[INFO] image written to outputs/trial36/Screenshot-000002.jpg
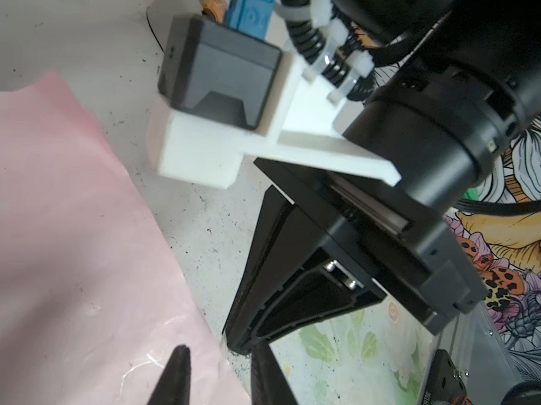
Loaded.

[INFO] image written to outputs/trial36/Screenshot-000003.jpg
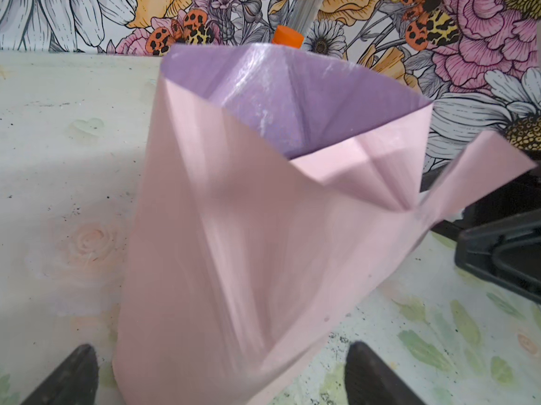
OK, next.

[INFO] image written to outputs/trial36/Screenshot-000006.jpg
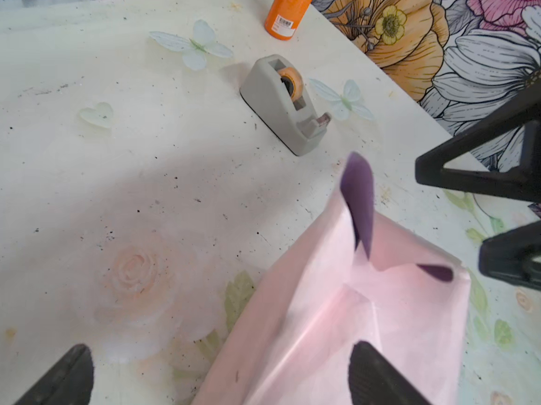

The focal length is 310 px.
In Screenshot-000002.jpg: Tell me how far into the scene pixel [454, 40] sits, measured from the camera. Around 138 millimetres
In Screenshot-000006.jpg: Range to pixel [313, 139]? Around 395 millimetres
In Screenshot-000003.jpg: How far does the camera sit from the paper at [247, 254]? Around 90 millimetres
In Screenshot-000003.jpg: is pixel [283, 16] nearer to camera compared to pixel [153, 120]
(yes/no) No
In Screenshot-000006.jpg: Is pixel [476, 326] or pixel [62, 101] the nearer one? Pixel [62, 101]
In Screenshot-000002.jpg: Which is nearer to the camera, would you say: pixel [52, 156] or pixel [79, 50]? Pixel [52, 156]
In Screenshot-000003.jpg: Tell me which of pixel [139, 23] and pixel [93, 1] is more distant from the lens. Pixel [139, 23]
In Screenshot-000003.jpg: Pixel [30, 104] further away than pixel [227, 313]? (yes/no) Yes
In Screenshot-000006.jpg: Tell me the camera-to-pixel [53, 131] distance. Around 267 millimetres
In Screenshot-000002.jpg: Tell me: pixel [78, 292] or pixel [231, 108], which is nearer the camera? Pixel [231, 108]
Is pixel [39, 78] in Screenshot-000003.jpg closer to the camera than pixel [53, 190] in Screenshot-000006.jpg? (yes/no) No
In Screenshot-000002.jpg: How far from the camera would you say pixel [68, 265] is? Around 118 millimetres
